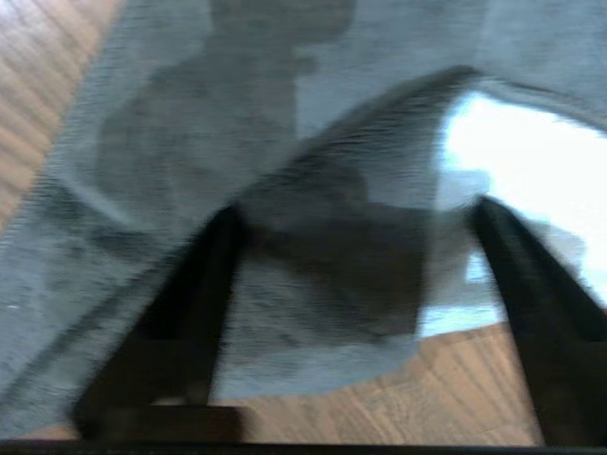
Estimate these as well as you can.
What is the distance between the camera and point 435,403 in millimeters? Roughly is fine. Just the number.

209

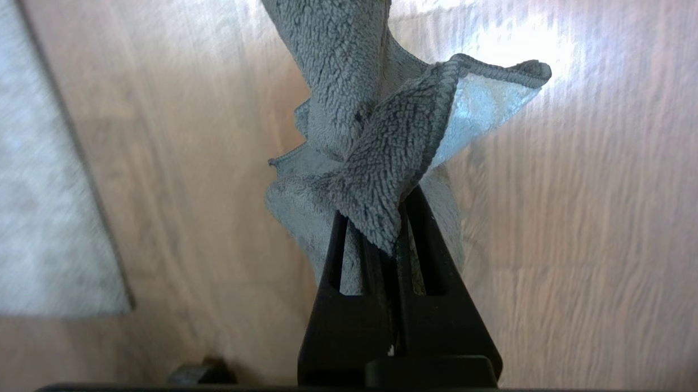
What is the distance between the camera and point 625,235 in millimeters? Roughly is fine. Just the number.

405

